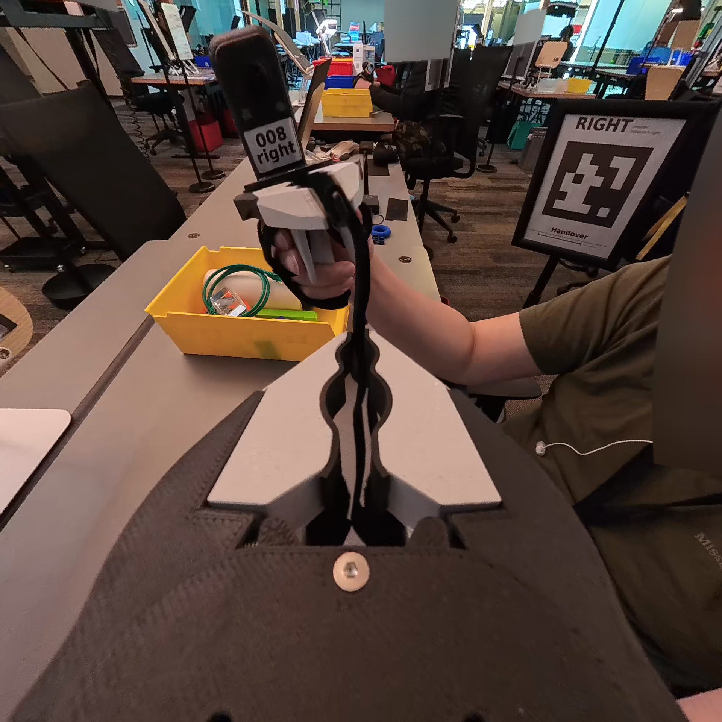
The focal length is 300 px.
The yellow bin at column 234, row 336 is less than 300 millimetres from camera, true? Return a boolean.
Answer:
false
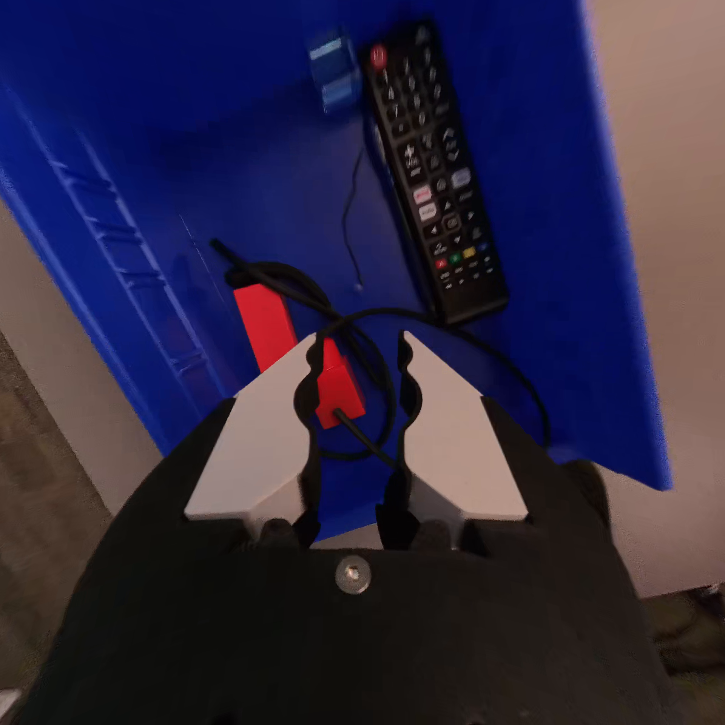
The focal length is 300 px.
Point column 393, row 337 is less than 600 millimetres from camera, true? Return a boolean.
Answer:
true
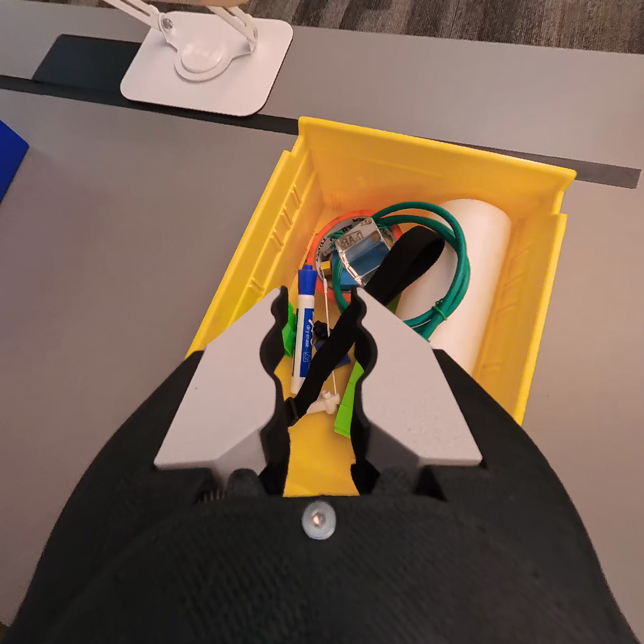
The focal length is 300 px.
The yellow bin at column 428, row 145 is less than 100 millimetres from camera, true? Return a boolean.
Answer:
false
